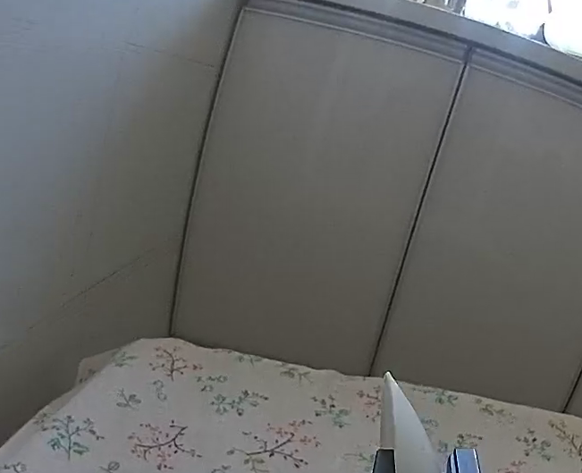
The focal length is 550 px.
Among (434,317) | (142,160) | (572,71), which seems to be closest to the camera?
(142,160)

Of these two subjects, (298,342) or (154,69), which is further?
(298,342)

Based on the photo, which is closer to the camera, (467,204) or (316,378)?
(316,378)

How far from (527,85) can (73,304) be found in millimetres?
773

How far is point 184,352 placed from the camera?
0.518 m

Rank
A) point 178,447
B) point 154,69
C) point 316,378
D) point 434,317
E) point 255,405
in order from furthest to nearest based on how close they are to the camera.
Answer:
point 434,317 > point 154,69 > point 316,378 > point 255,405 > point 178,447

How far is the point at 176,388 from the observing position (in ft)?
1.498

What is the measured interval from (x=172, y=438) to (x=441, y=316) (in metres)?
0.676

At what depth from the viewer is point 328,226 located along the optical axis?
96.5 centimetres

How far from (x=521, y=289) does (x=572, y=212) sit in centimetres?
16.9

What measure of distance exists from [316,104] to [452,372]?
55.1cm

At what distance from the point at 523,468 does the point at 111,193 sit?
1.883ft

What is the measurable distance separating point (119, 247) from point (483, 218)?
596 mm

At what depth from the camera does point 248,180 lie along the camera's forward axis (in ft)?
3.201

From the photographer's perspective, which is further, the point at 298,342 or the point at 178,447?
the point at 298,342

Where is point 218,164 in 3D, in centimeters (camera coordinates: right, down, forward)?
(-13.2, -13.0, 98.0)

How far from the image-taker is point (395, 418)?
0.347ft

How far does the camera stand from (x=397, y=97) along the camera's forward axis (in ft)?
2.958

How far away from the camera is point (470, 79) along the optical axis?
2.864ft

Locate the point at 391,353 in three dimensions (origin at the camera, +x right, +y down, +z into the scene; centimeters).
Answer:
(18.4, 21.7, 99.2)

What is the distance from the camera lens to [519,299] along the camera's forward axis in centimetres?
93.0

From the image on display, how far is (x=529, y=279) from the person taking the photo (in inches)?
36.20

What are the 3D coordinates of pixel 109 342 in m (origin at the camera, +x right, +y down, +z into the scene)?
(-0.277, 0.147, 0.787)
